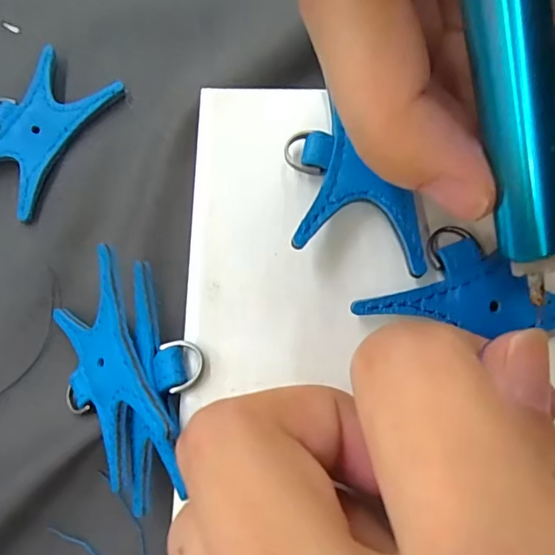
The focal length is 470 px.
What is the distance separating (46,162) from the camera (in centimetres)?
13.5

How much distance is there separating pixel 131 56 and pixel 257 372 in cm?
11.4

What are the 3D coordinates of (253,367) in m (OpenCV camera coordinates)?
(-0.005, 0.019, 0.097)

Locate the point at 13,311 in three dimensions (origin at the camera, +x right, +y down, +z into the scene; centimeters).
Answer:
(-7.2, 0.9, 12.5)

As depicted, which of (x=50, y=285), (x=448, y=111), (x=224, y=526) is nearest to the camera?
(x=224, y=526)

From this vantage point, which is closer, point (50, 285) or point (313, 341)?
point (313, 341)

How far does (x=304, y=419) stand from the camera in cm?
7.5

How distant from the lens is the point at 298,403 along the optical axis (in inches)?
3.03

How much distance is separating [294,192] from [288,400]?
0.051 metres

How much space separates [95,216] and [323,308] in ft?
0.243

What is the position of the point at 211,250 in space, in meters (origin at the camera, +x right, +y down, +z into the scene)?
(-0.015, -0.006, 0.104)

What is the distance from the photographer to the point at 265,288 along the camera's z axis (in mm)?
102

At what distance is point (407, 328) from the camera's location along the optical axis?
2.76 inches

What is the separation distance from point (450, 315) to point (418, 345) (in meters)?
0.034

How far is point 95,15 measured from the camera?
15.7cm

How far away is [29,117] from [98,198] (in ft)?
0.106

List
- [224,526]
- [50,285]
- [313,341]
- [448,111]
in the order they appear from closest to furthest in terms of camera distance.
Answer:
[224,526], [448,111], [313,341], [50,285]

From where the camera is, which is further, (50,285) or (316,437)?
(50,285)

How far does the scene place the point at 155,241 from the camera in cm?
12.7

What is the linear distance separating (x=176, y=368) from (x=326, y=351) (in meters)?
0.031

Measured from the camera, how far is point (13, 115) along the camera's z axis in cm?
13.8

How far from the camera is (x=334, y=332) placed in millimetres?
100

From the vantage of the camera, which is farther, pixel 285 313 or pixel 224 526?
pixel 285 313
